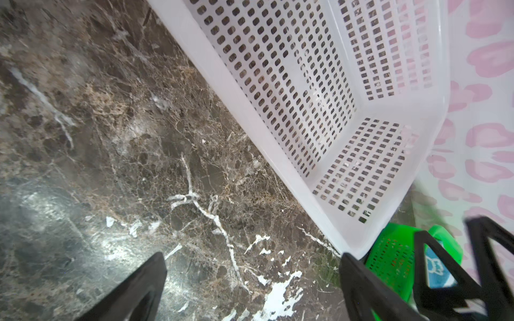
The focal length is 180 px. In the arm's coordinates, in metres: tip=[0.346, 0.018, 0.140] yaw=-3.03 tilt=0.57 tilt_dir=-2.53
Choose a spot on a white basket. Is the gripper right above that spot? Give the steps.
White basket: pixel (278, 83)
Going straight down, the gripper lands at: (190, 186)
Error right in the picture: about 0.114 m
Error up in the picture: about 0.114 m
Picture right, in the arm's axes = (cos(yaw), sin(yaw)) = (cos(-3.03), sin(-3.03)) = (-0.994, -0.111)
Picture up, in the arm's axes = (-sin(yaw), cos(yaw)) = (0.111, -0.994)
Move = error right * picture right + error up * picture up = 0.114 * (-0.994, -0.111) + 0.114 * (0.111, -0.994) = (-0.101, -0.126) m
Target = tip + move = (0.346, 0.018) + (-0.101, -0.126) = (0.245, -0.108) m
Distance to move = sqrt((-0.101)^2 + (-0.126)^2) = 0.161 m
Lined up (within 0.02 m)? 0.161 >= 0.02, so no
